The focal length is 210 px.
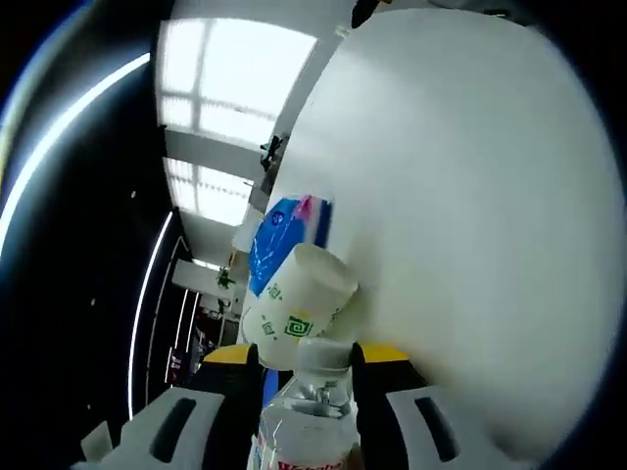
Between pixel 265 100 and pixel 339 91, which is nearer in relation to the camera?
pixel 339 91

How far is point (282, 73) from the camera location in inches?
65.45

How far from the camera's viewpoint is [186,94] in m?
1.87

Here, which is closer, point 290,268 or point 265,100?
point 290,268

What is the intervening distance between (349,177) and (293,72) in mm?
2292

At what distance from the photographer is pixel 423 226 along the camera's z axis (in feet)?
0.36

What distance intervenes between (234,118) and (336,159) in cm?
282.5

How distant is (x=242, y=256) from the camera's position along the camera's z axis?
3.15 metres

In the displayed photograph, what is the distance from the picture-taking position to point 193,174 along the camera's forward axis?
3571mm

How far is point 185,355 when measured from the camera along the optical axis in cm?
279.6

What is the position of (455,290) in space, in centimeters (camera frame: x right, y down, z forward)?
(6.9, 2.0, 8.0)

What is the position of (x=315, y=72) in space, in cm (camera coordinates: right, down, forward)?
(5.5, -179.1, 157.4)

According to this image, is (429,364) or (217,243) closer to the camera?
(429,364)

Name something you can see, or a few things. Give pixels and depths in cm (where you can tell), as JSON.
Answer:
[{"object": "white paper cup", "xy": [294, 308], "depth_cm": 13.5}, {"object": "clear bottle", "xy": [306, 431]}, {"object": "blue packet", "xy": [280, 240], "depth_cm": 23.1}, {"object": "white table", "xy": [470, 225], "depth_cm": 7.9}]

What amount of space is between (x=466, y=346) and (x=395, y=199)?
0.11 meters

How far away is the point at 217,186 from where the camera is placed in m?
3.87

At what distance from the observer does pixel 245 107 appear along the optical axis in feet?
7.01

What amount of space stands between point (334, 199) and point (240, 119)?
2.85 meters
